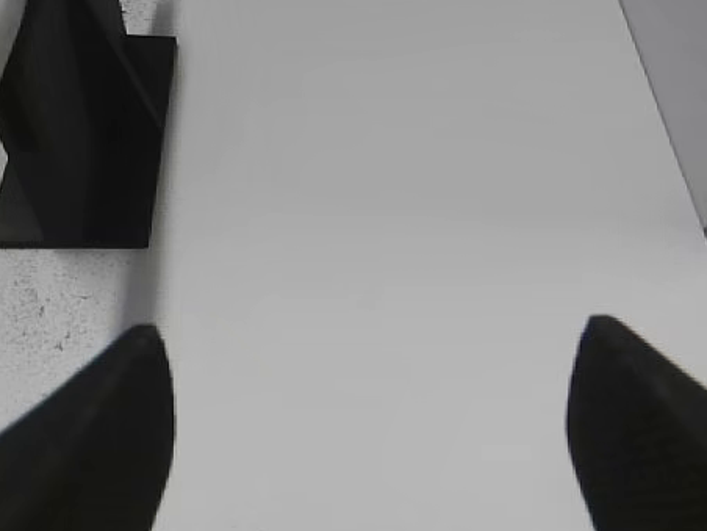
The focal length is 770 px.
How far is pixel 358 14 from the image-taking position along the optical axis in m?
0.497

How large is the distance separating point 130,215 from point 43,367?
87 mm

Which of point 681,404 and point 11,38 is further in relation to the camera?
point 11,38

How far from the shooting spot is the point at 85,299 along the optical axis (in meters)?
0.376

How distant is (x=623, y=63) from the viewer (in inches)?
19.22

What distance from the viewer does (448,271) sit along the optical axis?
1.302 ft

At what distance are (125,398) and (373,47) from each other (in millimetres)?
414

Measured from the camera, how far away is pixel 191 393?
1.161ft

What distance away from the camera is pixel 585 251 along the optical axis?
0.409 meters

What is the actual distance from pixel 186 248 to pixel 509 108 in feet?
0.690

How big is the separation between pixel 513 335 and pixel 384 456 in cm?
9.0

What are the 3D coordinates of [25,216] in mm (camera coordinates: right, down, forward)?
(-165, -25, 395)

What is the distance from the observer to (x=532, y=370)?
1.215 feet

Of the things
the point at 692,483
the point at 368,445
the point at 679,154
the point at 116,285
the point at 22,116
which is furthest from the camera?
the point at 679,154

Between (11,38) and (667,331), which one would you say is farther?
(667,331)

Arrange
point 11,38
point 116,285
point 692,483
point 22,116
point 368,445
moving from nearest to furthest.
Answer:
point 692,483 → point 11,38 → point 22,116 → point 368,445 → point 116,285

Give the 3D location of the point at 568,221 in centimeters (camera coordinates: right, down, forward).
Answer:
(11.9, -2.4, 41.9)

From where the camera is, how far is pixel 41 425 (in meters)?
0.089

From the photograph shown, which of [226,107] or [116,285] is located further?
[226,107]

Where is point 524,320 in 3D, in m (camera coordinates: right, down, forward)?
(0.086, 0.027, 0.385)

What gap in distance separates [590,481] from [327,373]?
256 mm

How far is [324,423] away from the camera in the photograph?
350 millimetres

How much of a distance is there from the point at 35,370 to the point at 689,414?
0.325 metres
